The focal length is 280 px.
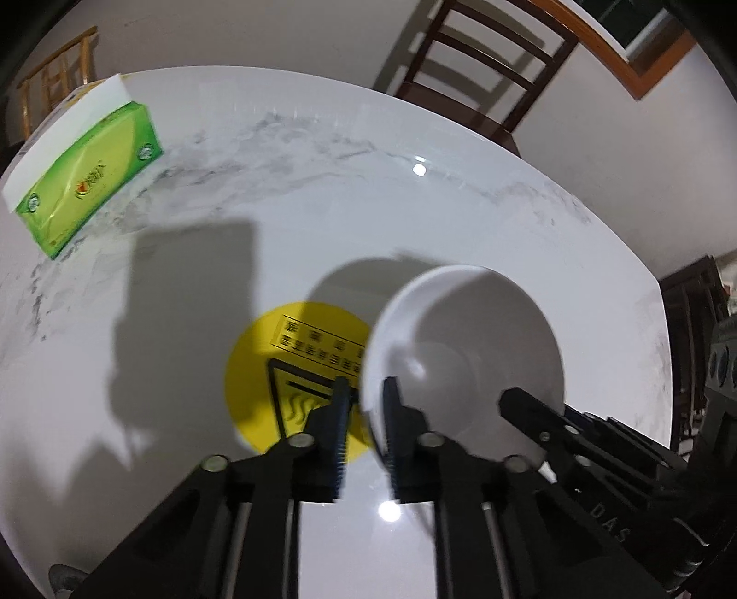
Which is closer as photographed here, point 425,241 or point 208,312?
point 208,312

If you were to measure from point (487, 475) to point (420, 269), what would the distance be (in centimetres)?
15.2

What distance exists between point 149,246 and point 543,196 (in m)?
0.407

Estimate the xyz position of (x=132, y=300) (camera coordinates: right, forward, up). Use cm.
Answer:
(-15.0, 13.5, 0.8)

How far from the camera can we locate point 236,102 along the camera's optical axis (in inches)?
8.08

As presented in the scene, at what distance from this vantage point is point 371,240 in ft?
0.631

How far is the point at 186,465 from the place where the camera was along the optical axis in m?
0.119

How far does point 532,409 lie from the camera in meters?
0.119

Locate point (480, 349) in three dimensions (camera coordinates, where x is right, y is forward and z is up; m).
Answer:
(0.069, 0.162, -0.022)

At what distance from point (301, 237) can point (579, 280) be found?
29.7cm

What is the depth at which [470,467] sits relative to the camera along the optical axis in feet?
0.209

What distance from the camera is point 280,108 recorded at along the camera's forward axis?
215mm

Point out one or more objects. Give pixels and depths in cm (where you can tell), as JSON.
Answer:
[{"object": "marble table", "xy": [323, 184], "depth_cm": 19.7}, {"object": "green tissue box", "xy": [88, 171]}, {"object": "round yellow warning sticker", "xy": [295, 350], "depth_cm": 15.7}, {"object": "white bowl", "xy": [470, 341], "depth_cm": 16.3}, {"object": "dark wooden chair", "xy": [484, 60]}]

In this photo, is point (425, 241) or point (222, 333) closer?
point (222, 333)

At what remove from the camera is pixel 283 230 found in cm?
17.7

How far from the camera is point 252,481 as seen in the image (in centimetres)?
6.3

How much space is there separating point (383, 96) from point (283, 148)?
6.28 inches

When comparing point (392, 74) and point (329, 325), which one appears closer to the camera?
point (329, 325)
